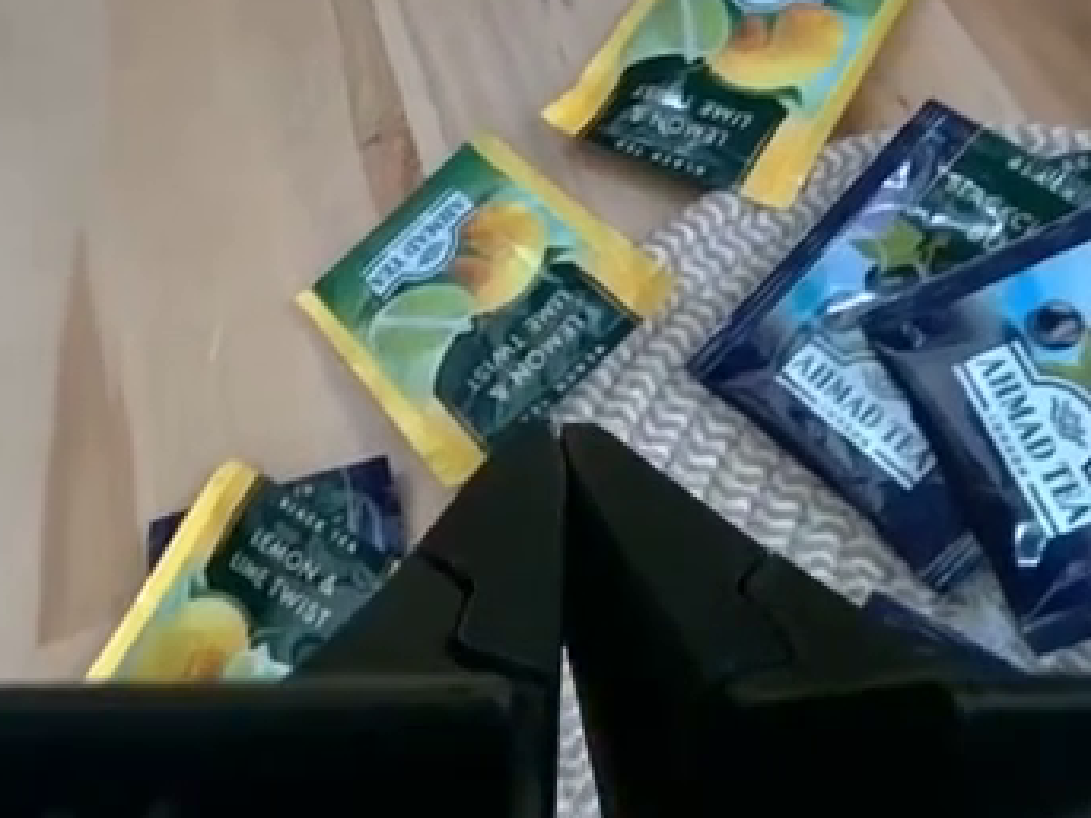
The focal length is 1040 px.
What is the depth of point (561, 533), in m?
0.079
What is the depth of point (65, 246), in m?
0.304
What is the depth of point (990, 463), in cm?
17.8
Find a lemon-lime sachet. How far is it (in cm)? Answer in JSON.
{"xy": [472, 310], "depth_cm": 24.0}
